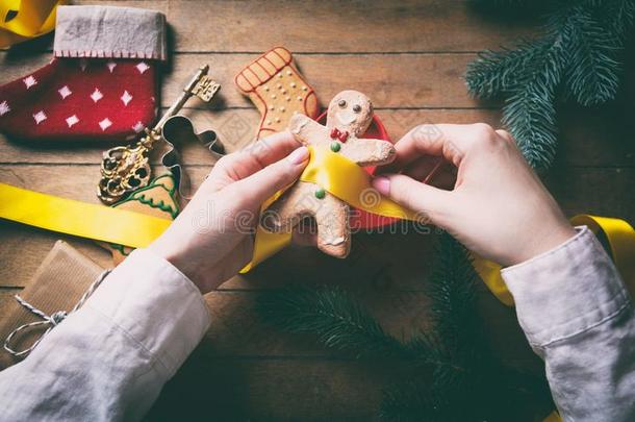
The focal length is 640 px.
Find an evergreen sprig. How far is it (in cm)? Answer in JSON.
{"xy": [420, 357], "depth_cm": 52.5}
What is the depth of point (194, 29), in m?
0.673
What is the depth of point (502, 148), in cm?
53.1
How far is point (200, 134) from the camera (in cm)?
64.0
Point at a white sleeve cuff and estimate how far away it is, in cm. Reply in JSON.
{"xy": [154, 306], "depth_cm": 50.9}
